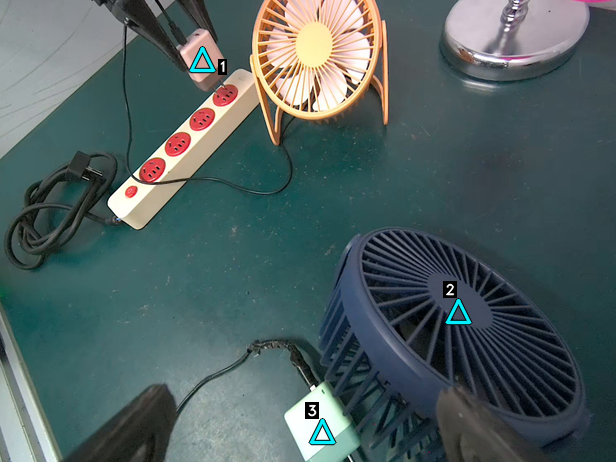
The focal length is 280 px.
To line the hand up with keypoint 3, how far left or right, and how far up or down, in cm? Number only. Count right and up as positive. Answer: 1.6, -11.7
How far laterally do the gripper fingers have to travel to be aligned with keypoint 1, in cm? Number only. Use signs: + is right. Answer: -10.9
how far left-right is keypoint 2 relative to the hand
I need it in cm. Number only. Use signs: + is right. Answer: 9.1
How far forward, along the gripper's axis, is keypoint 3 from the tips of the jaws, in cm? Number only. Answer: 6.3
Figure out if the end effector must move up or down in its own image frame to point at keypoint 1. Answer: up
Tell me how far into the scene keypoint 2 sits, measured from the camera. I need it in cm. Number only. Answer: 16.2
